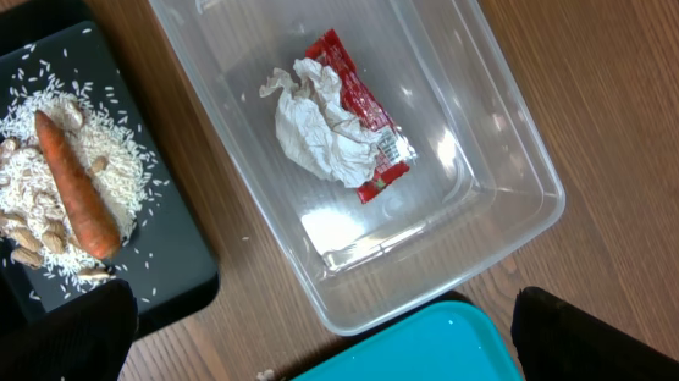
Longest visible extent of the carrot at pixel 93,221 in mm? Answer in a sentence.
The estimated length of the carrot at pixel 93,221 is 121 mm.
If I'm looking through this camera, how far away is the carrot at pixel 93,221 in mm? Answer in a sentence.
The range from the camera to the carrot at pixel 93,221 is 314 mm.
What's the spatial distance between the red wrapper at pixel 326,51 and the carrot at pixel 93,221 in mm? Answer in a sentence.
A string stretched from the red wrapper at pixel 326,51 to the carrot at pixel 93,221 would measure 228 mm.
